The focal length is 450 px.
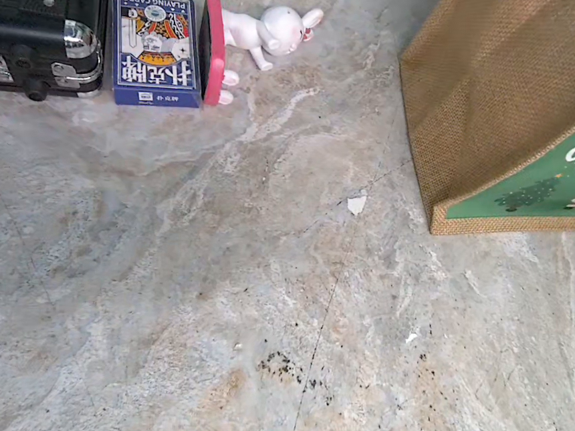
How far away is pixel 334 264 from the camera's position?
355 mm

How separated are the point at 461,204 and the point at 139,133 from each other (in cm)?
26.0

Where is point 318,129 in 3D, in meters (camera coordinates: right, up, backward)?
(0.030, 0.071, -0.397)

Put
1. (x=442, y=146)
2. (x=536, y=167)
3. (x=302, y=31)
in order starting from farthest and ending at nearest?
(x=302, y=31)
(x=442, y=146)
(x=536, y=167)

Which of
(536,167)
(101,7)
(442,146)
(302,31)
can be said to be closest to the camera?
(536,167)

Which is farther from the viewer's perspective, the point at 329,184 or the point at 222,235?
the point at 329,184

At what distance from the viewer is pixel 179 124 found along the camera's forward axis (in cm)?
37.0

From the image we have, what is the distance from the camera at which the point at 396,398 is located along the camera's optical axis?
327 millimetres

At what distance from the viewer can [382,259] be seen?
1.197ft

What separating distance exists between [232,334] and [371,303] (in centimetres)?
10.7

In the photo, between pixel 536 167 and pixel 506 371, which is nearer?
pixel 536 167

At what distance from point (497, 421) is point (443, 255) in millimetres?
131

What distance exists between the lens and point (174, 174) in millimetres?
355

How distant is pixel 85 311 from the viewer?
12.21 inches

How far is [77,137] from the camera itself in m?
0.350

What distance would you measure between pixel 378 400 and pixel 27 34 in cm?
31.9

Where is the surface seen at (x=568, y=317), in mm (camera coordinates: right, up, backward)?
(265, -91, -383)

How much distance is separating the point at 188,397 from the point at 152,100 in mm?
202

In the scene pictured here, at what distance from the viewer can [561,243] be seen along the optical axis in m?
0.412

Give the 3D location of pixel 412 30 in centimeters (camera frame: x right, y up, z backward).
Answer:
(13.8, 18.9, -47.0)

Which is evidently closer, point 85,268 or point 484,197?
point 85,268

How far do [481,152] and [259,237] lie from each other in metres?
0.179

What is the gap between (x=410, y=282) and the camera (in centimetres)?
36.2
